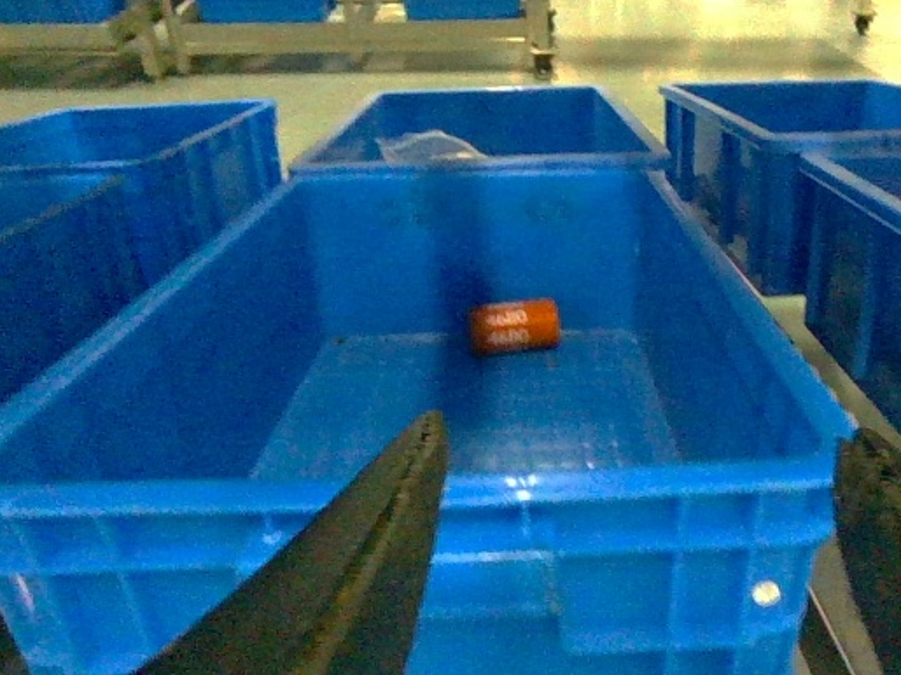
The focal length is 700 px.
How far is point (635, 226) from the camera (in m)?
0.64
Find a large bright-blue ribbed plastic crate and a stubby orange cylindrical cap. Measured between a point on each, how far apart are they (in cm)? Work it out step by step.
Large bright-blue ribbed plastic crate: pixel (544, 125), depth ≈ 106.9 cm
Stubby orange cylindrical cap: pixel (506, 326), depth ≈ 62.6 cm
Difference across the image ≈ 27.4 cm
Depth difference = 106.9 − 62.6 = 44.3 cm
Straight-line distance = √(difference across the image² + depth difference²) = √(27.4² + 44.3²) = 52.1 cm
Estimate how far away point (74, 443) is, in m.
0.30
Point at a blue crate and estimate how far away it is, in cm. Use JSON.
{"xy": [637, 448], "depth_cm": 51.9}
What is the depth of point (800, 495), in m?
0.24
